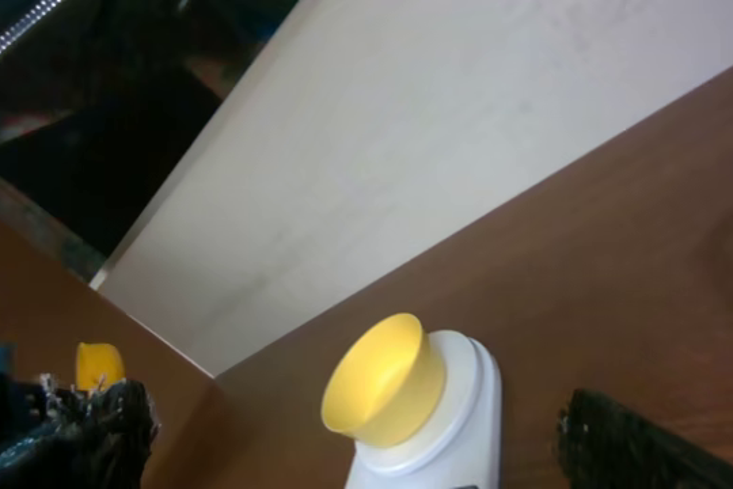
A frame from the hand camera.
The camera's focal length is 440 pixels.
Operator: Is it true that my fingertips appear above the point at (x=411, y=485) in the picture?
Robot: yes
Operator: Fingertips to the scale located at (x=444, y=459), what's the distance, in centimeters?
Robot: 27.2 centimeters
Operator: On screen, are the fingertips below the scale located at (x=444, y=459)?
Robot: no
